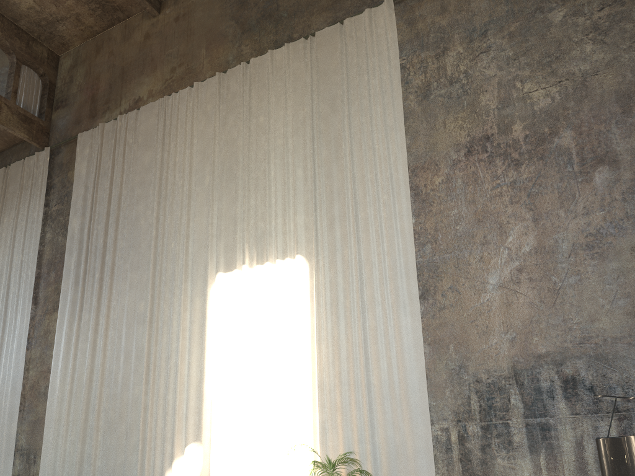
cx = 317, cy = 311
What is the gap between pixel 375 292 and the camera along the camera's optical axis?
7989mm

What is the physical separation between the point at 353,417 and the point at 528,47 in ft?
19.5

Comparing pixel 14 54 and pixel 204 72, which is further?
pixel 14 54

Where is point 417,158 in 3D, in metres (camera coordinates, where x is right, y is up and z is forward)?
(1.54, 2.35, 8.39)

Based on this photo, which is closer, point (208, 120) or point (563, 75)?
point (563, 75)

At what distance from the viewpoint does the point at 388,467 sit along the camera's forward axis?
730 centimetres

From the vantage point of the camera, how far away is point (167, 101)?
1129 centimetres

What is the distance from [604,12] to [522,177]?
2.55 metres

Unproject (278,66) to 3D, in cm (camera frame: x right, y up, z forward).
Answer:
(-72, 451, 1003)

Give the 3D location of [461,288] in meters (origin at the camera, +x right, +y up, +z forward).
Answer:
(2.00, 0.32, 7.58)

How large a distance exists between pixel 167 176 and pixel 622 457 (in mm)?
9318

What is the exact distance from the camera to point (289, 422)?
26.7ft

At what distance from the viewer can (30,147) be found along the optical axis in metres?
13.7

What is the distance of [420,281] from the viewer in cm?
789

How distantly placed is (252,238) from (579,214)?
5081mm

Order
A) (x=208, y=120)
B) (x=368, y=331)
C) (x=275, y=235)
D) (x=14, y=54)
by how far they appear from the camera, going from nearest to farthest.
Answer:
(x=368, y=331), (x=275, y=235), (x=208, y=120), (x=14, y=54)

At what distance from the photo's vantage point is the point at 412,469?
23.5ft

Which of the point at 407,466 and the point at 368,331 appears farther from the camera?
the point at 368,331

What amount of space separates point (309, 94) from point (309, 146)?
0.98m

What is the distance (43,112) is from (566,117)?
39.5ft

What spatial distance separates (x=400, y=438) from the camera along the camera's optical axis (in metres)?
7.33

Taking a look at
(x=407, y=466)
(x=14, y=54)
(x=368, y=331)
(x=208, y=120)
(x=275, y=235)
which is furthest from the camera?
(x=14, y=54)

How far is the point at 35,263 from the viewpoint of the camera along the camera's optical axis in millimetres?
12191
